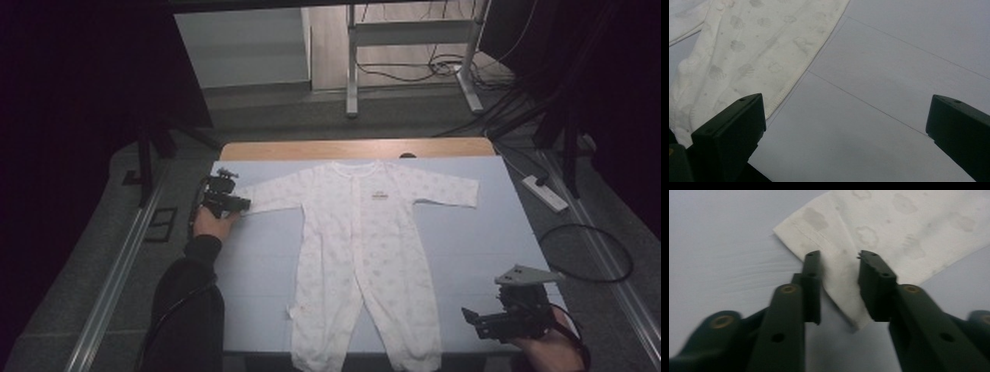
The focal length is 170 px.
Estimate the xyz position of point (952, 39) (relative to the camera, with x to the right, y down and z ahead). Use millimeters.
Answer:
(150, -62, 199)

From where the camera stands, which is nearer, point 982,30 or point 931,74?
point 931,74

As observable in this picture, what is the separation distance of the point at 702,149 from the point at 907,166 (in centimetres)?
15.6

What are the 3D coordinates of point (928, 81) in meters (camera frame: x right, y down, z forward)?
(0.108, -0.010, 0.180)

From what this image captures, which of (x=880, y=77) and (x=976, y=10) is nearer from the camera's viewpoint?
(x=880, y=77)

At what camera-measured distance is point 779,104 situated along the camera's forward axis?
0.564 ft

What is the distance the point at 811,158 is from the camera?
15.4cm

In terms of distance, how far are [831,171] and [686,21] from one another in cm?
25.0

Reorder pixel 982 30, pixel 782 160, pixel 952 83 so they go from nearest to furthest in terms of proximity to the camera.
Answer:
pixel 782 160, pixel 952 83, pixel 982 30

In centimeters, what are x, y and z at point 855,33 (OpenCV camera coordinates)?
(3.3, -7.0, 20.4)

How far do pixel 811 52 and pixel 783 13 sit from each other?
0.072 metres

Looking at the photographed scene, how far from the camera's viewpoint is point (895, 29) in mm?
205

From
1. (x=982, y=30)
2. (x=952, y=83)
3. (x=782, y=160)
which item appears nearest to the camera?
(x=782, y=160)

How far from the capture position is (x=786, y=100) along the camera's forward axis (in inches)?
6.85

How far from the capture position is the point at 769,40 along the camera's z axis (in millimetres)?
198

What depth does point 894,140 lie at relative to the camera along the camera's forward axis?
158 millimetres

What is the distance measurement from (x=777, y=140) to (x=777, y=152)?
11 mm

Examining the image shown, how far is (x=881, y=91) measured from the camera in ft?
0.578

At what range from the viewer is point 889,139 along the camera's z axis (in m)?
0.159

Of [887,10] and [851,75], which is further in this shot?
[887,10]

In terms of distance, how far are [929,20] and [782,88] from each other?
0.201 metres

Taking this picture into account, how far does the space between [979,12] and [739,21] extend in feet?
1.007

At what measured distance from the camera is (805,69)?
185 mm
